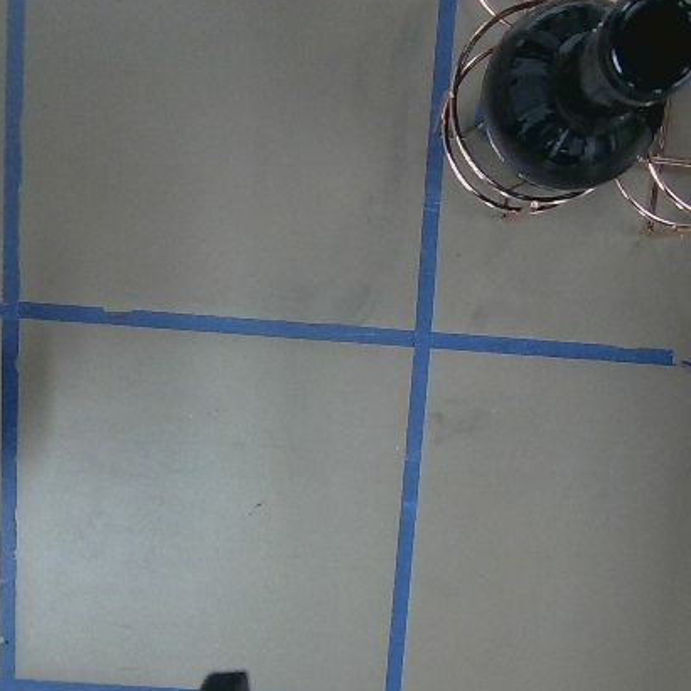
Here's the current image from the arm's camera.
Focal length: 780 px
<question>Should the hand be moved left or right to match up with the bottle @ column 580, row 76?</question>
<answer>It's right for the bottle @ column 580, row 76.</answer>
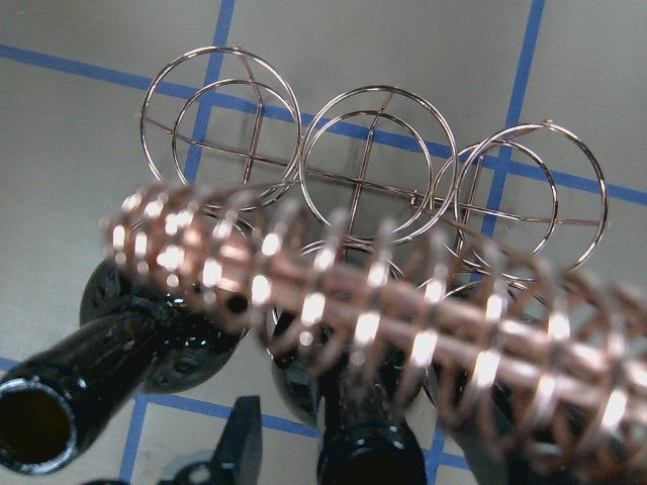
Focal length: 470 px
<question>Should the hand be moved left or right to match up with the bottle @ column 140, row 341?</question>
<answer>It's left for the bottle @ column 140, row 341.</answer>
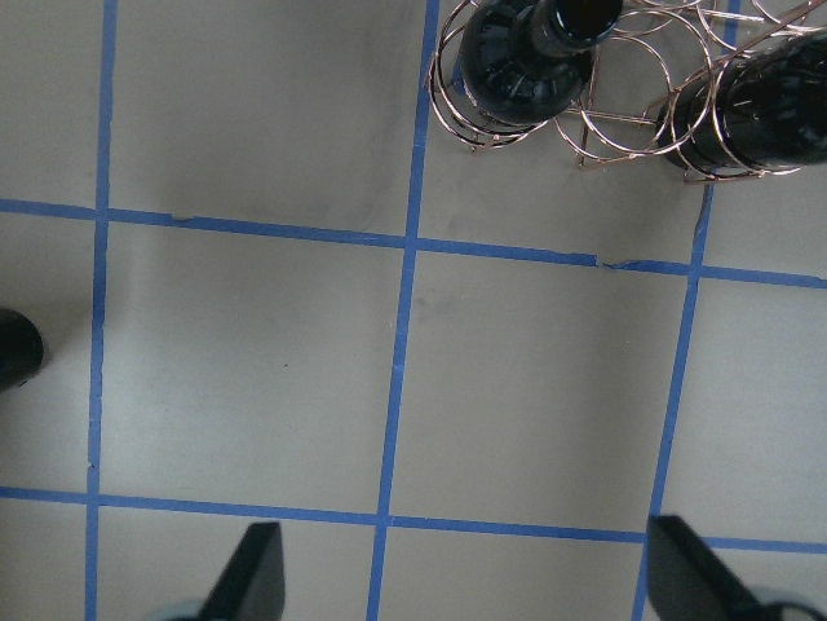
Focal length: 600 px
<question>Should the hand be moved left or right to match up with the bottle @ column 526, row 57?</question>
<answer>It's right for the bottle @ column 526, row 57.</answer>
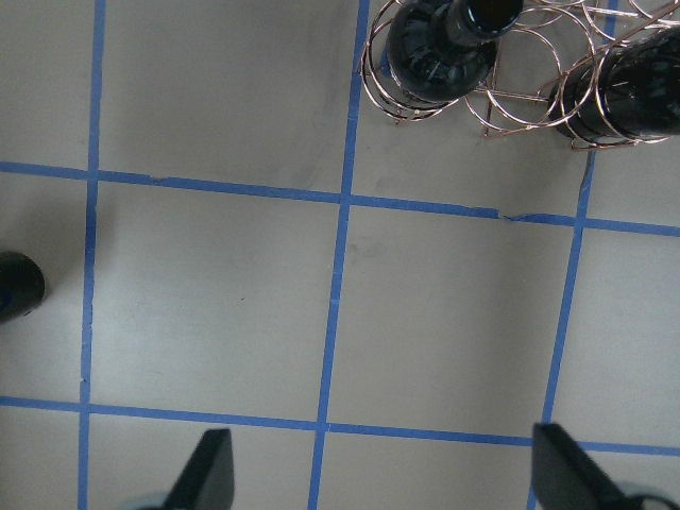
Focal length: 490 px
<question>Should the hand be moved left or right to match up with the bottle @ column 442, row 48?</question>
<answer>It's right for the bottle @ column 442, row 48.</answer>
